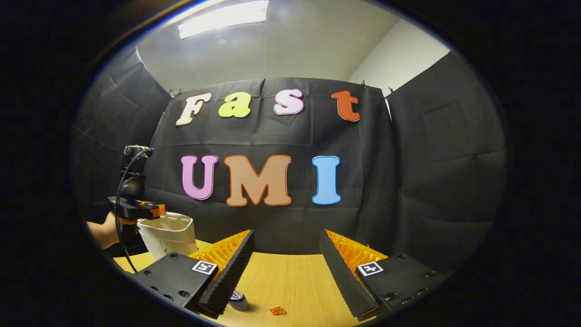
Input: the depth at the wooden table @ (290,277) in centimetres?
Output: 51.2
Input: How far do you reckon the wooden table @ (290,277) is from point (245,172) in centimetres?
Output: 63.0
Input: What distance separates point (209,191) from point (391,234) in centimetres?
Output: 115.3
Input: Distance from point (406,177) to point (228,102) in centimetres?
Output: 129.2
Input: Is point (228,102) farther from the camera than point (367,210)?
Output: Yes
Input: More than 160 cm between the camera and point (245,172)?
Output: No
